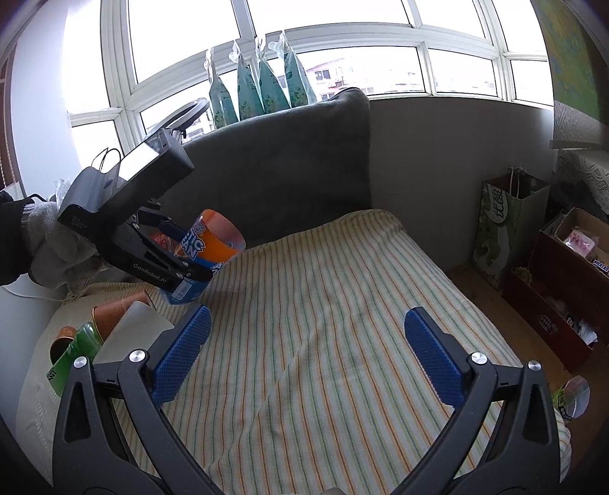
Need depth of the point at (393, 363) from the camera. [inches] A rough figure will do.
around 6 inches

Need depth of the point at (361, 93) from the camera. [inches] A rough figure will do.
around 13 inches

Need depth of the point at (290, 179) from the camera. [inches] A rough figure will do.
around 15 inches

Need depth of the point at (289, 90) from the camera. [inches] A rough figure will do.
around 18 inches

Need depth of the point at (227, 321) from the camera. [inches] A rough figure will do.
around 10 inches

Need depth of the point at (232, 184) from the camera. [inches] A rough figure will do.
around 14 inches

